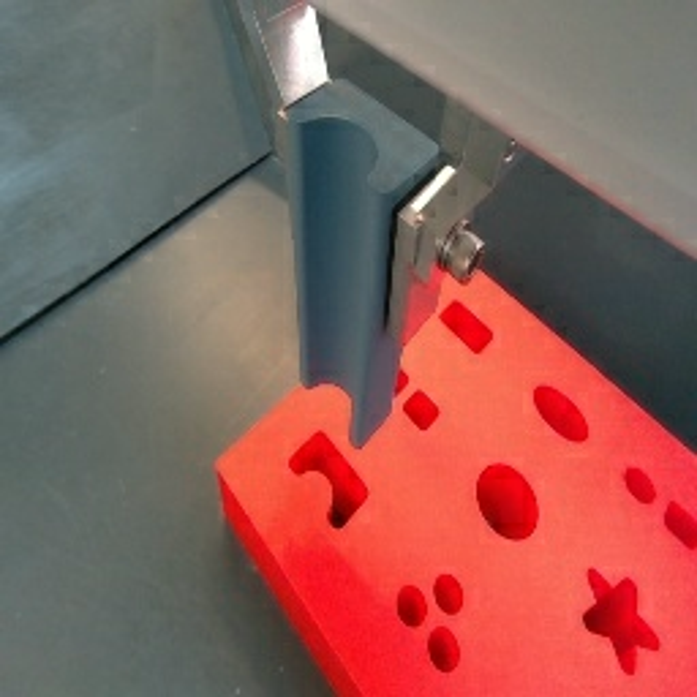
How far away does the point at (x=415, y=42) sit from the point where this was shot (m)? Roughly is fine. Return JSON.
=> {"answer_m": 0.08}
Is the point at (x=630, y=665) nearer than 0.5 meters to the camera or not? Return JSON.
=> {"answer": true}
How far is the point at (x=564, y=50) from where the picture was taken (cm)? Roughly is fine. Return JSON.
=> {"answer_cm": 6}
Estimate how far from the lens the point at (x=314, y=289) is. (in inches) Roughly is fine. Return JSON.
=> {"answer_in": 6}
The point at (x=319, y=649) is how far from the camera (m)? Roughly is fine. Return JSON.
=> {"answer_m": 0.22}
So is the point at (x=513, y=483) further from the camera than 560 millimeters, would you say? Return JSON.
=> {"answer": false}
